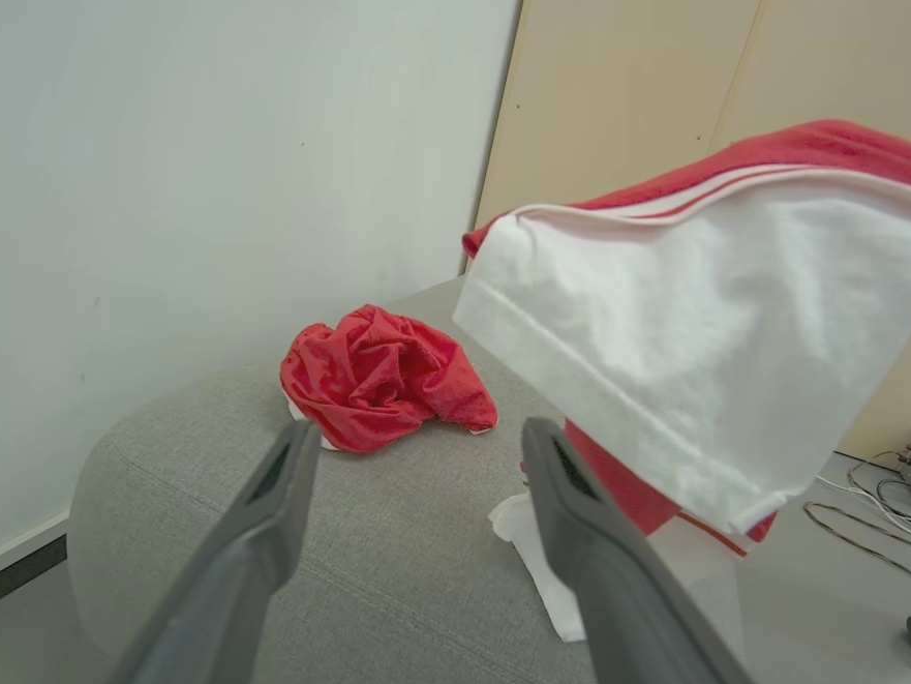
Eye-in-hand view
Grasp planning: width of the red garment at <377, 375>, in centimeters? 15.4
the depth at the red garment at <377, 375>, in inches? 15.4
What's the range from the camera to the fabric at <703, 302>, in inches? 5.8
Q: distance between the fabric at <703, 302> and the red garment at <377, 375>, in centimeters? 26.7
